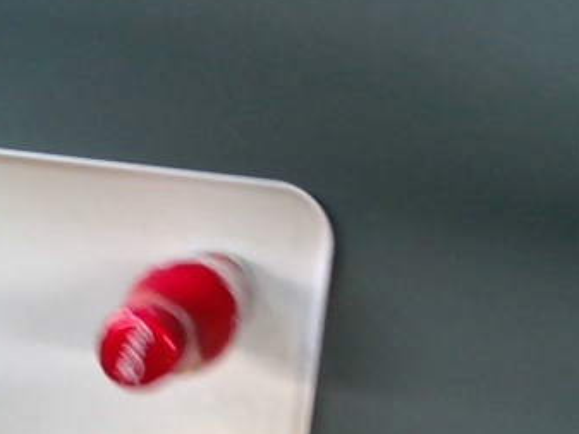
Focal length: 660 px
From where the picture was taken, the spot at column 449, row 359 is about 40 cm away.
Going straight from the spot at column 251, row 355 to the spot at column 444, row 369 covers 12 cm.
Relative to the camera, the spot at column 444, row 369 sits at a depth of 40 cm.
The distance between the camera and the spot at column 538, row 153 comes out to 40 cm.
Seen from the camera, the spot at column 339, row 431 lies at a depth of 40 cm.
The 3D distance between the spot at column 11, row 175 and the spot at column 339, row 431 comes to 25 cm.
The photo places the spot at column 251, row 355 at a depth of 40 cm.
